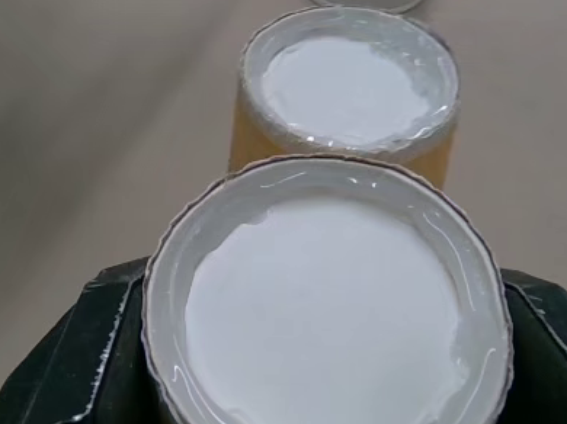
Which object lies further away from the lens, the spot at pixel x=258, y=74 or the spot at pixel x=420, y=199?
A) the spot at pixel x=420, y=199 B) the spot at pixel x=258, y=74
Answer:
B)
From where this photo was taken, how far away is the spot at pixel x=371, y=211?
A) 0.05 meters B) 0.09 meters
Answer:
B)
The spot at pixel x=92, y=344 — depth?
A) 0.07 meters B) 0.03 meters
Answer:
A)
